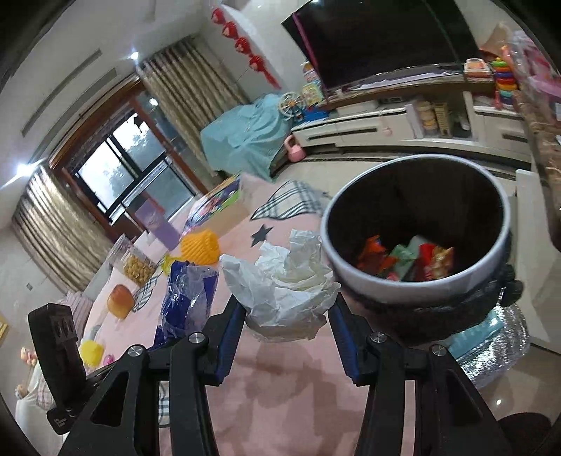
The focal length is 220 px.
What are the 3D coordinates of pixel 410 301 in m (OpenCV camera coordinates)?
(0.087, 0.042, 0.129)

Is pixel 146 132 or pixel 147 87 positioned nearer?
pixel 147 87

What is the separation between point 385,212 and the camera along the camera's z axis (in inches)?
10.79

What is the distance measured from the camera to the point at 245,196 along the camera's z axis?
0.480 metres

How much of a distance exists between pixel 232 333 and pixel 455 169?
27.5 centimetres

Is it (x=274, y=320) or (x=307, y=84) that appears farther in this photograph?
(x=307, y=84)

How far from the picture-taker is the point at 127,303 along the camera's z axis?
17.97 inches

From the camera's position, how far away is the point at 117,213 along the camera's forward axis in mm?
3028

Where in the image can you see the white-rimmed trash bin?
(417, 280)

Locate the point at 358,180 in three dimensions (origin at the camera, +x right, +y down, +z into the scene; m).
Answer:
(0.094, -0.077, 0.257)

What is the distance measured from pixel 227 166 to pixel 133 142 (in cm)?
237.5

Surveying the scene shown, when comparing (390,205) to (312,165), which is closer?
(390,205)

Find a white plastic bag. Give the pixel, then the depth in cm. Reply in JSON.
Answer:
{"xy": [284, 285], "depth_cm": 10.3}

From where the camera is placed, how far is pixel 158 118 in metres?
2.110

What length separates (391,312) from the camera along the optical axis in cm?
14.0

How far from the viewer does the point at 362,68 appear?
100.3 cm

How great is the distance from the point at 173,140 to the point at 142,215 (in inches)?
94.72

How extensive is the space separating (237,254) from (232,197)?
148 mm

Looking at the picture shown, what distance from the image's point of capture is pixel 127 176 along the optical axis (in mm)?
3002
